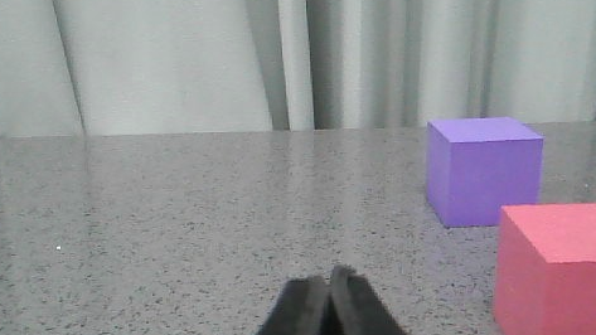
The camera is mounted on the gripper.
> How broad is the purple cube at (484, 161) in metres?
0.078
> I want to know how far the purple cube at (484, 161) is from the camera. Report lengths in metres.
0.397
